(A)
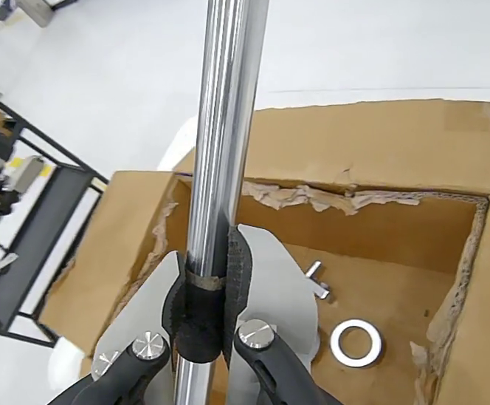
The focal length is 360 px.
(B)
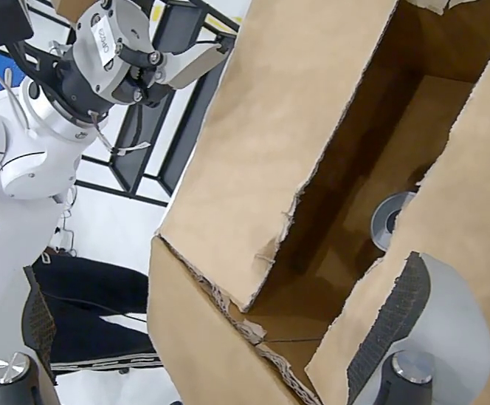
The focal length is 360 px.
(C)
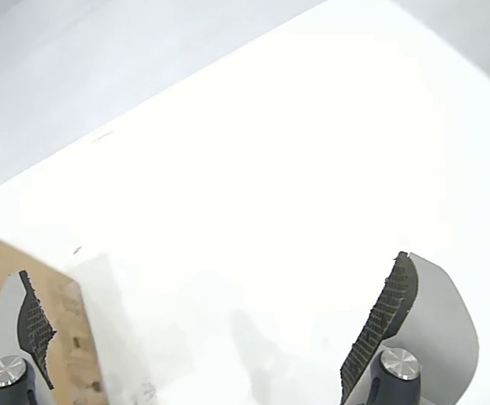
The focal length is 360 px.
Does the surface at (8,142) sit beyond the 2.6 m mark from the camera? nope
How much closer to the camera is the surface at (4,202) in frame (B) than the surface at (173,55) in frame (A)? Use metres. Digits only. 1.91
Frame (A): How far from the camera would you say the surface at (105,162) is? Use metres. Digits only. 2.05
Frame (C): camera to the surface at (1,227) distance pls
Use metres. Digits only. 0.40
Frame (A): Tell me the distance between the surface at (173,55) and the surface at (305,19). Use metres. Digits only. 0.89
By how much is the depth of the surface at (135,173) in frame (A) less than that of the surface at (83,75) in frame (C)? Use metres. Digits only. 1.09
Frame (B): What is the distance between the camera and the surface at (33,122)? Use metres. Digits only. 0.32
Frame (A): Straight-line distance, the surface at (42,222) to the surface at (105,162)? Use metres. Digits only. 0.67
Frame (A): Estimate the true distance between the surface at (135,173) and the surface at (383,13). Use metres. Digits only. 1.48
